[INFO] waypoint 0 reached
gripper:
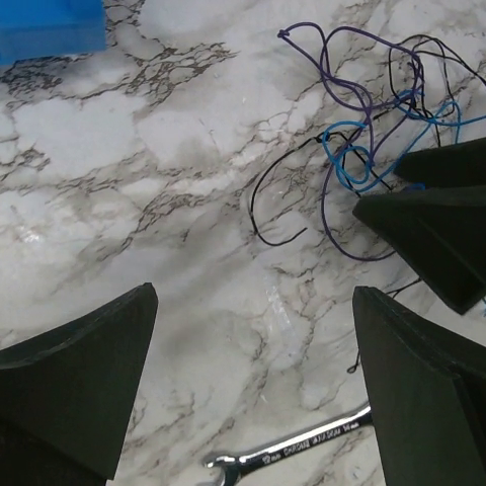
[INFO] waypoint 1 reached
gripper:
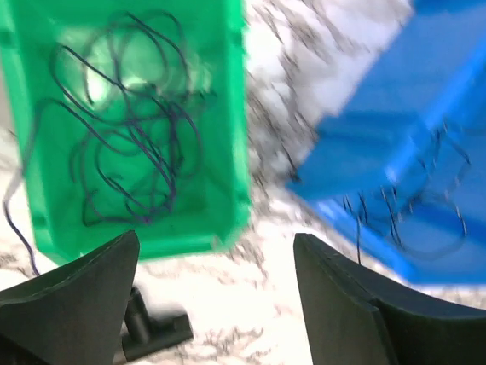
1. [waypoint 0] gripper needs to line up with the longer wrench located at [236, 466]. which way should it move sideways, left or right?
Left
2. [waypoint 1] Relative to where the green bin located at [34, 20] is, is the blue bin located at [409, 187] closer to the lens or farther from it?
Farther
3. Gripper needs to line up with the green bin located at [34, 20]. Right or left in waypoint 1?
Left
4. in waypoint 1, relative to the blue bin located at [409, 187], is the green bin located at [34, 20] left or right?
Left
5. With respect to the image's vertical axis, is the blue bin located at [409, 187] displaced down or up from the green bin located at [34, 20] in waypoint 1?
Down
